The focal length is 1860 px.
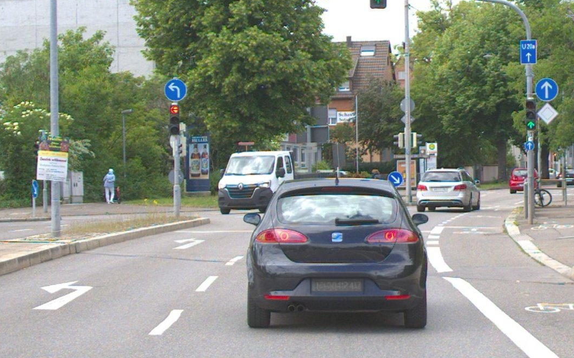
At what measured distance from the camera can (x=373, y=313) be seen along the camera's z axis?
1672cm

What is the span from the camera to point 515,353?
15860mm

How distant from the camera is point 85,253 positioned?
1267 inches

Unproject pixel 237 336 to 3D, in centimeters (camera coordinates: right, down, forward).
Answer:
(-47, 147, 1758)

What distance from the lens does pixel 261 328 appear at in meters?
17.6

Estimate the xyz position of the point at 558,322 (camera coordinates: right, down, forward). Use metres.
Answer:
(2.78, 1.46, 19.00)

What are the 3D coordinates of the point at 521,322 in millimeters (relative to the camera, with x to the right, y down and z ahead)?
(2396, 1461, 18997)

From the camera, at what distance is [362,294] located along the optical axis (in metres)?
16.8

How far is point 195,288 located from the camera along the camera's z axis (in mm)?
24315

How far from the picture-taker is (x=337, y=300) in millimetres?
16645

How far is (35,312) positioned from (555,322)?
5.57 meters

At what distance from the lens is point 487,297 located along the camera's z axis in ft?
75.2

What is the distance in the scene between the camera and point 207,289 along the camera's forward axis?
79.5 feet
